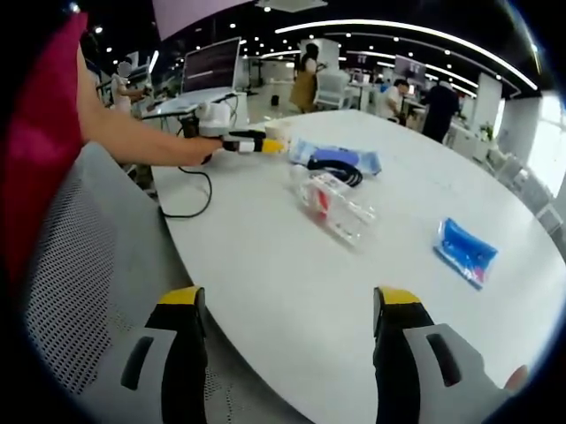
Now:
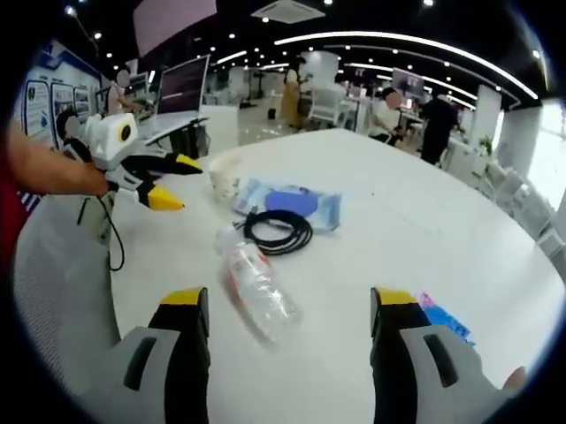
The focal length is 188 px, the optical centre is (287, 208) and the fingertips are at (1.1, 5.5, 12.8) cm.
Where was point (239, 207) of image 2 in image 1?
[295, 158]
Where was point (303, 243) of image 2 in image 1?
[358, 180]
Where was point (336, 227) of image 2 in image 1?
[378, 172]
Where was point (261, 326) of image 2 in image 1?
[343, 236]
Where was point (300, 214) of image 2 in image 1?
[349, 163]
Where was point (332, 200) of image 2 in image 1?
[371, 155]
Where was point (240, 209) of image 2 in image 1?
[296, 160]
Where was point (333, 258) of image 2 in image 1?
[380, 194]
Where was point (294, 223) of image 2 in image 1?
[346, 169]
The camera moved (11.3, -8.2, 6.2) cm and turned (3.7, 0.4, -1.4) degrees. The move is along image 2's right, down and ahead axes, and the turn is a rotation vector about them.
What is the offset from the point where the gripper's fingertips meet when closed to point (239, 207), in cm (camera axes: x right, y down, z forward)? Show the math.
Same point in image 1: (295, 158)
Lens distortion: small
Corrected for the turn = (295, 158) rotated by (-3.7, -0.4, 1.4) degrees = (295, 171)
Shift in x = 295 - 239 = 56 px
Pixels from centre = 295 - 287 = 8 px
Depth = (focal length × move right - pixels from centre × move ahead) / shift = (188 × 11.3 - 8 × 6.2) / 56 = (2124.4 - 49.6) / 56 = 2074.8 / 56 = 37.1 cm
Right of the camera ≈ -9.7 cm
Down from the camera ≈ -0.2 cm
Offset = (right, down, depth) - fingertips = (-9.7, -0.2, 37.1) - (1.1, 5.5, 12.8) = (-10.8, -5.7, 24.3) cm
Would the fingertips close on that exact spot? no
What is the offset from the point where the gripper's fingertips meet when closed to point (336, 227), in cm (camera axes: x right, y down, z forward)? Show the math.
Same point in image 1: (378, 172)
Lens distortion: too large to triangulate
Estimated depth ≈ 31.2 cm
Right of the camera ≈ 8.4 cm
Down from the camera ≈ 3.3 cm
Offset = (right, down, depth) - fingertips = (8.4, 3.3, 31.2) - (1.1, 5.5, 12.8) = (7.3, -2.2, 18.4) cm
Would the fingertips close on that exact spot? no
